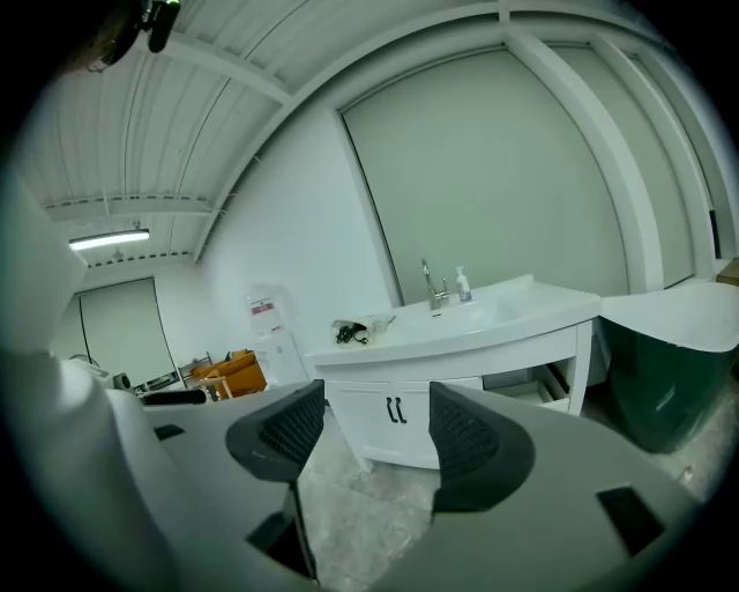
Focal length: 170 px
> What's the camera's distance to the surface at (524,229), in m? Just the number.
0.735
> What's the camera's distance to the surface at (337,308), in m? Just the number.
1.224
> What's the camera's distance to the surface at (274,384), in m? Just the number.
1.395
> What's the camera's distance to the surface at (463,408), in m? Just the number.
0.069
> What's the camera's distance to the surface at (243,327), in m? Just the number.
2.124
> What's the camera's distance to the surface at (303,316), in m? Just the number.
1.423
